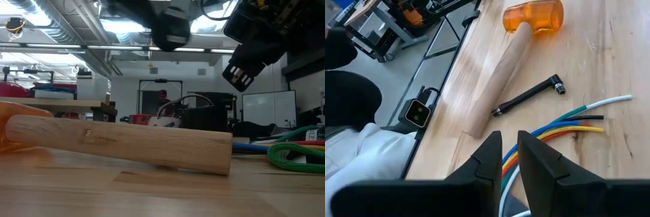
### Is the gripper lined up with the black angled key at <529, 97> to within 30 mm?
no

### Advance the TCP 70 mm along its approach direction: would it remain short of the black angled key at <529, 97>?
yes

